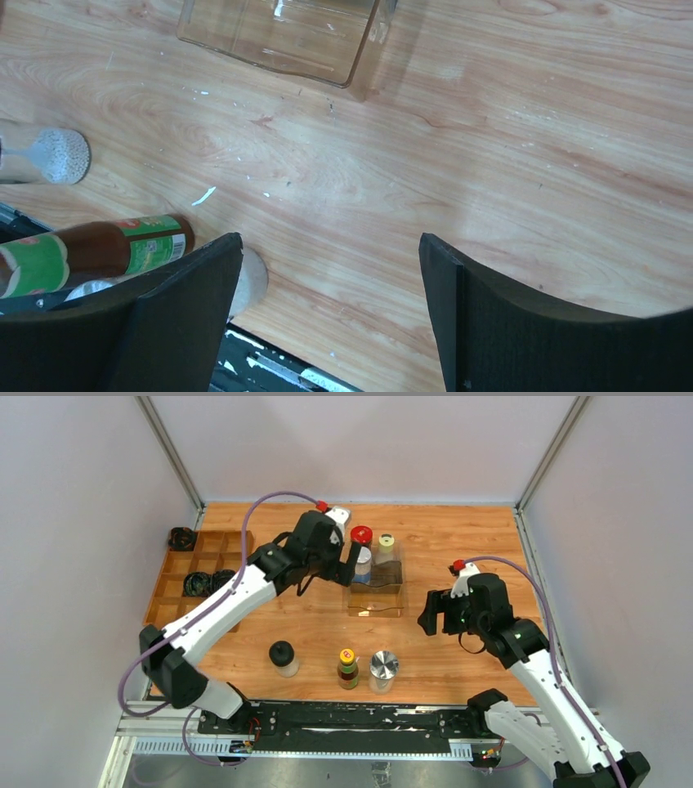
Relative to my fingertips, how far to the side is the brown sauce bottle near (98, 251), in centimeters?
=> Best guess: 17.9 cm left.
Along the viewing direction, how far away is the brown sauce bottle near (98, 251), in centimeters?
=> Somewhere near 26.4 cm.
